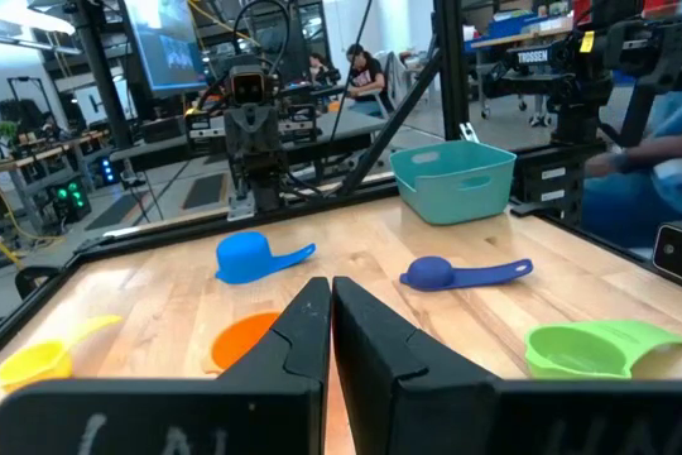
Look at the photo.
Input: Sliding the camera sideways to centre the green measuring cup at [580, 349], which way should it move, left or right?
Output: right
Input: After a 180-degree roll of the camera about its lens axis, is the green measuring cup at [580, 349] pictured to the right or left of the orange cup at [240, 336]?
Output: left
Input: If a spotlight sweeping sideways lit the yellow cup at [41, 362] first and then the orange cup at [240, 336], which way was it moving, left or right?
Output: right
